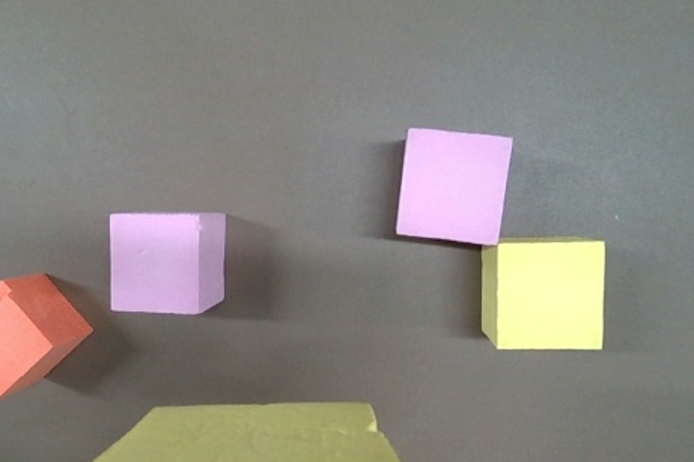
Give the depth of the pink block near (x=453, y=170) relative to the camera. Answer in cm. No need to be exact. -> Approximately 33 cm
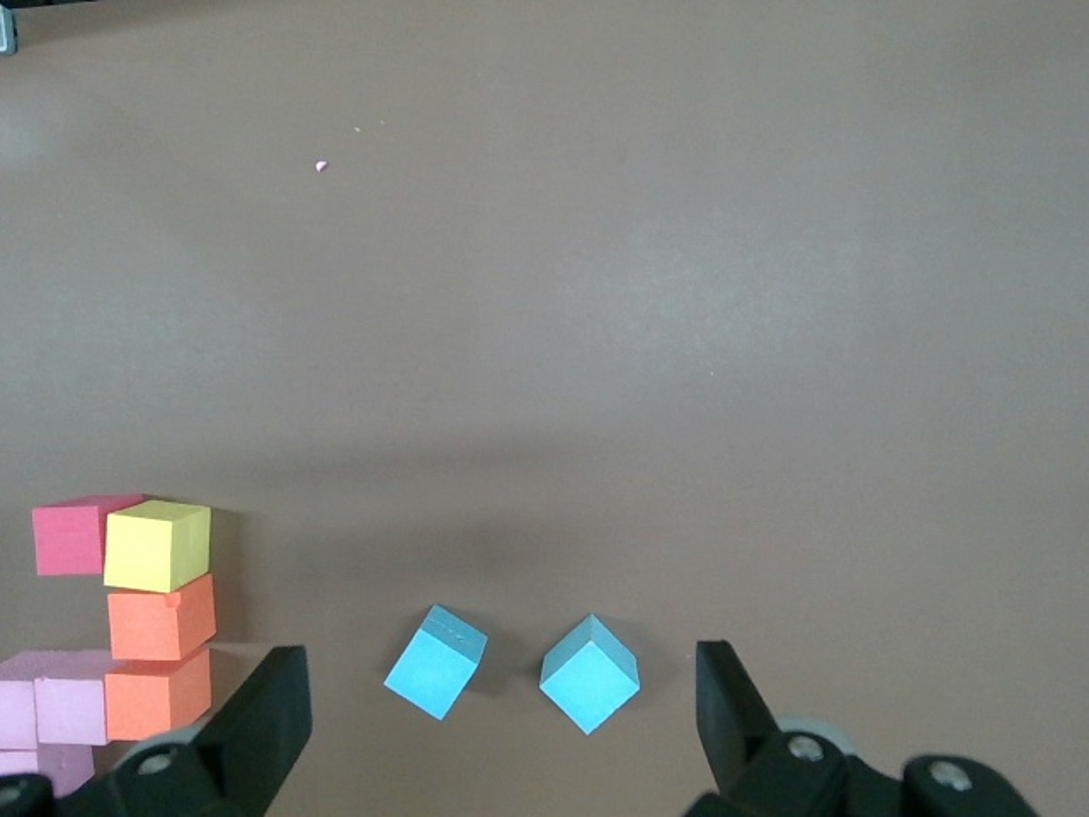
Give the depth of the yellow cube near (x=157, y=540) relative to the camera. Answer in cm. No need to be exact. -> Approximately 56 cm
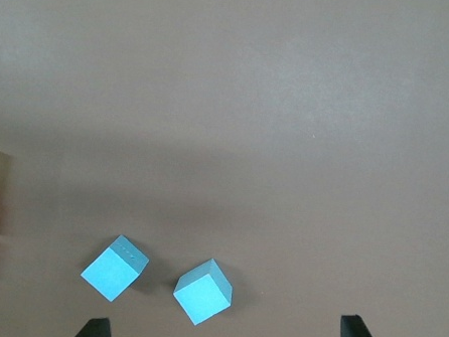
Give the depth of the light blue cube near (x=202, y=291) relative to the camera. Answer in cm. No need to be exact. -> Approximately 55 cm
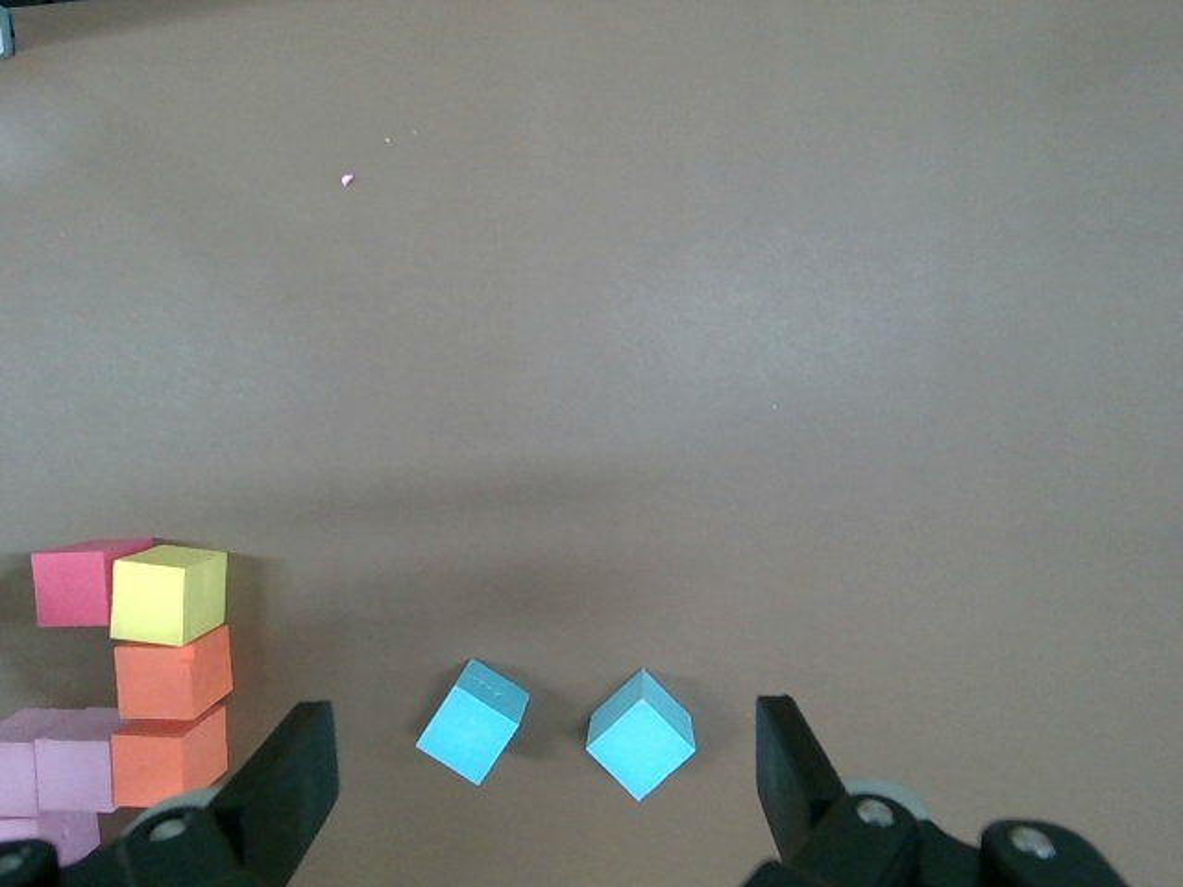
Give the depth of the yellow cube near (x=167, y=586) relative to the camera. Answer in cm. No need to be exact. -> Approximately 55 cm
